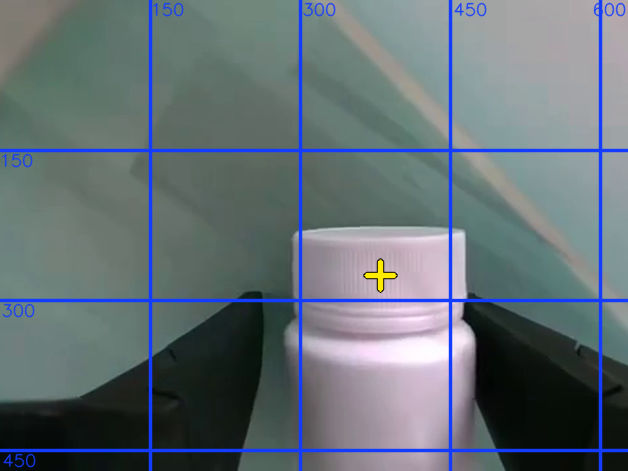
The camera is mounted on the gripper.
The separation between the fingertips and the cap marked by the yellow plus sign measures thirty-three millimetres.
